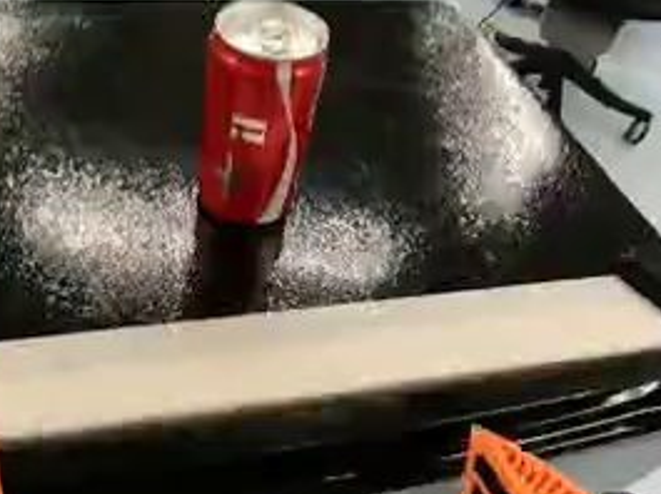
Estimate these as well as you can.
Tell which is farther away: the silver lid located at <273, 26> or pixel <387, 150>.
Pixel <387, 150>

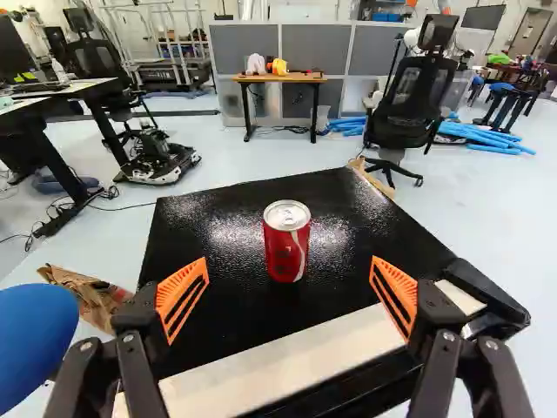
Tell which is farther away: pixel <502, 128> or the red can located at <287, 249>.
Pixel <502, 128>

